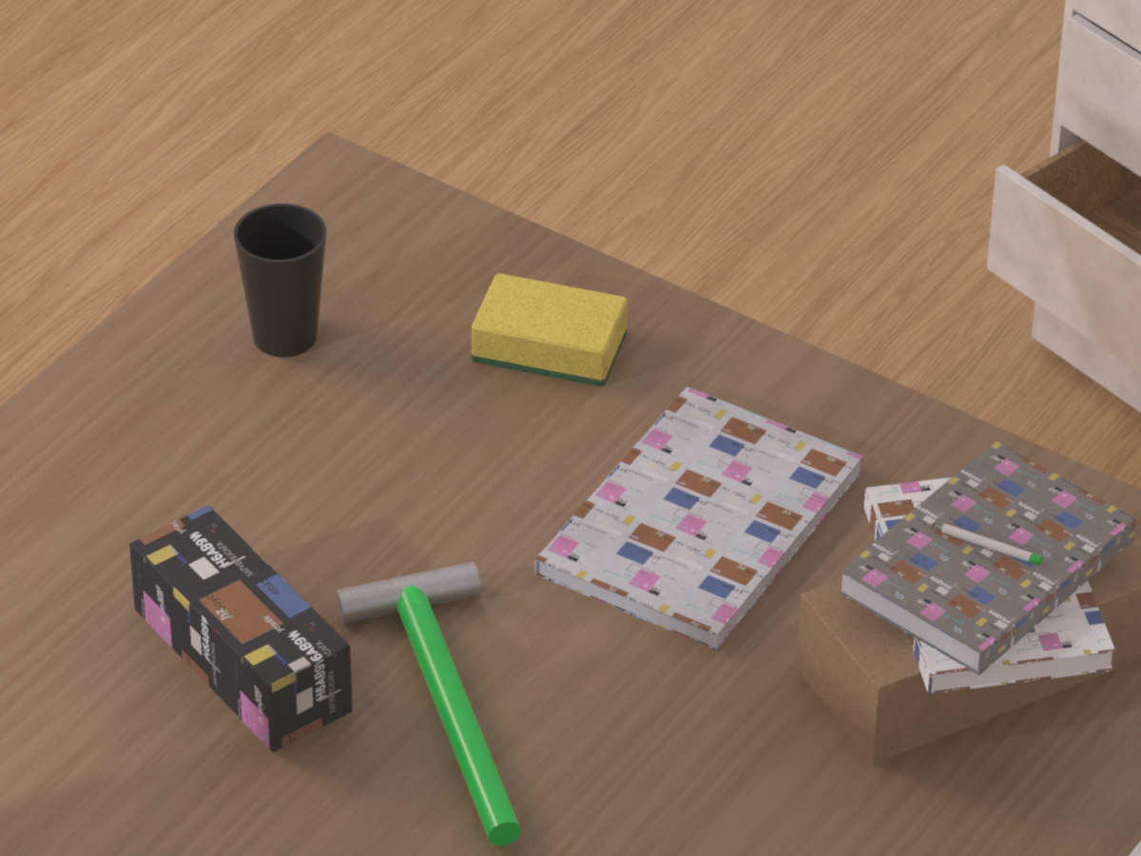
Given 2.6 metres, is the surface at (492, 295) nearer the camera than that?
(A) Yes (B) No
B
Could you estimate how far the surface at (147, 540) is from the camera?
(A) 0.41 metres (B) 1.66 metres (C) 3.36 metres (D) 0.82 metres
C
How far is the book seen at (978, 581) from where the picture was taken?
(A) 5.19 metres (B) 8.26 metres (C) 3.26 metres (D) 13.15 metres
C
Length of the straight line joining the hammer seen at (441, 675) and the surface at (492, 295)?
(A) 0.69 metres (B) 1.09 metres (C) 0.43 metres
C
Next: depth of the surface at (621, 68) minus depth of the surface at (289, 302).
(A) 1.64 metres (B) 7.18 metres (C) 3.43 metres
A
